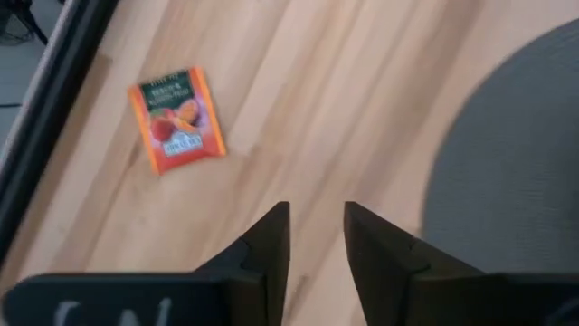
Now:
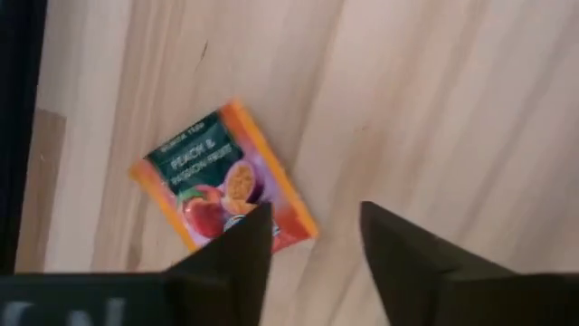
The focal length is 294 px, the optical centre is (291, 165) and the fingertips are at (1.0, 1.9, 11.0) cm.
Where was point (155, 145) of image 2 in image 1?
[148, 80]
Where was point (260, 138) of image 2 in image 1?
[206, 89]
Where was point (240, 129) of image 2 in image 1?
[196, 82]
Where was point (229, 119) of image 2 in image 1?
[192, 75]
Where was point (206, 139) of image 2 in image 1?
[176, 83]
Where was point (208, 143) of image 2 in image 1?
[176, 85]
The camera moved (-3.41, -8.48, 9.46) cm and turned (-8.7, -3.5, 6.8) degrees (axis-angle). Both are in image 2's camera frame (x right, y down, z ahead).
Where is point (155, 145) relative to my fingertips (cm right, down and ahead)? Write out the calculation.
Same point in image 1: (148, 80)
Lens distortion: small
With the camera's turn undone = (148, 80) rotated by (8.7, 3.5, -6.8) degrees = (151, 50)
Parallax in y = 50 − 145 = -95 px
Pixels from centre = 50 − 165 = -115 px
Depth = (focal length × move down − pixels from centre × move ahead) ÷ parallax = (294 × (-8.48) − (-115) × 9.46) ÷ (-95) = (-2493.12 − (-1087.9)) ÷ (-95) = -1405.22 ÷ (-95) = 14.8 cm
Right of the camera = (x − centre x) × depth ÷ focal length = (155 − 291) × 14.8 ÷ 294 = -6.8 cm
Down from the camera = (y − centre y) × depth ÷ focal length = (145 − 165) × 14.8 ÷ 294 = -1.0 cm
From the fingertips = (right, down, depth) − fingertips = (-6.8, -1.0, 14.8) − (1.0, 1.9, 11.0) = (-7.8, -2.9, 3.8) cm
Between the fingers? no
